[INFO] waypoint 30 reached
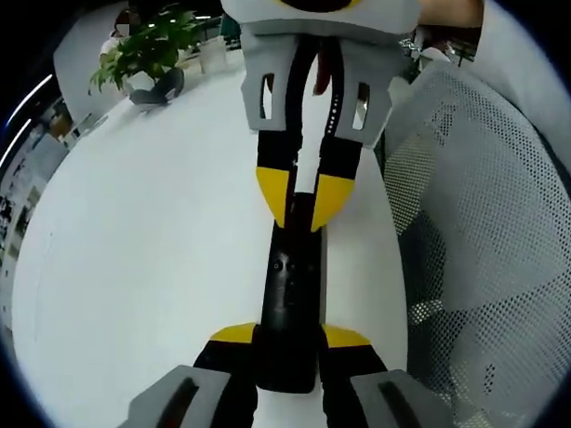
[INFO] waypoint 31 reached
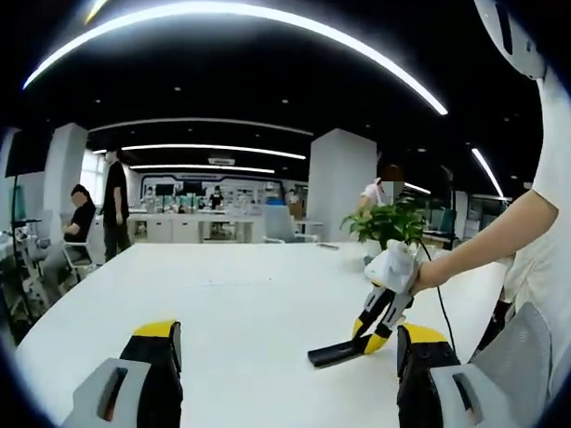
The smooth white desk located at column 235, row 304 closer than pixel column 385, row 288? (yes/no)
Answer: no
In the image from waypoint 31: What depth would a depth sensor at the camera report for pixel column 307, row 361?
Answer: 25.7 cm
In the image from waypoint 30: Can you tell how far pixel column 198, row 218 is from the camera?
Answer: 17.6 cm
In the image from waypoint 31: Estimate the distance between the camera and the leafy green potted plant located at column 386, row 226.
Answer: 73.0 cm
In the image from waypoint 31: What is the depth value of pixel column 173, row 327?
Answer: 8.5 cm
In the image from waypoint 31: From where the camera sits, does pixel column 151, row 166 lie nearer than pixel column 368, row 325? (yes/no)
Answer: no
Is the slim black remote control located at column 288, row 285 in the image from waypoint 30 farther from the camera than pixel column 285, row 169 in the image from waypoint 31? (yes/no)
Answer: no
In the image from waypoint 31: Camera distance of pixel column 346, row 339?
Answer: 31.8 cm
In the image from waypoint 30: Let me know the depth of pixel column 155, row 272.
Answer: 14.4 cm
